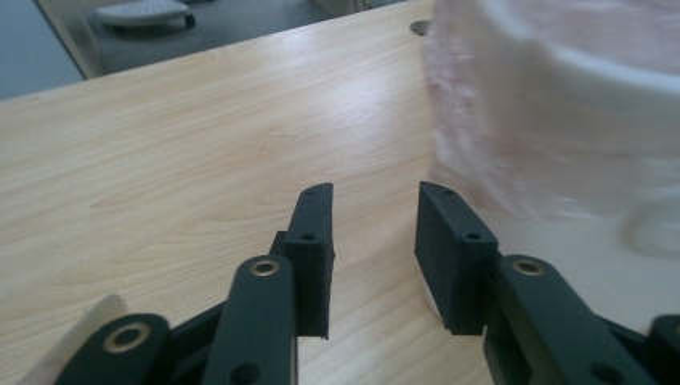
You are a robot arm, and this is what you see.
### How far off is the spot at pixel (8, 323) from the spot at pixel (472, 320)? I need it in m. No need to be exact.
Approximately 0.24m.

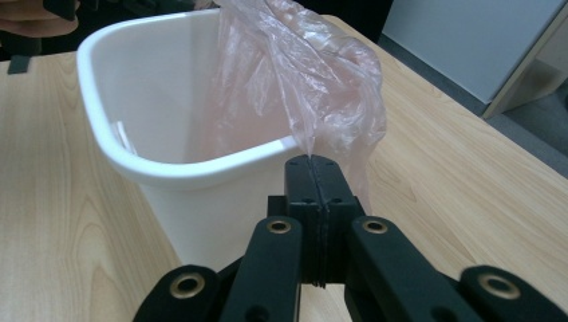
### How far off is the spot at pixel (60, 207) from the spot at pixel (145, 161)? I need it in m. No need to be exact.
Approximately 0.22m.

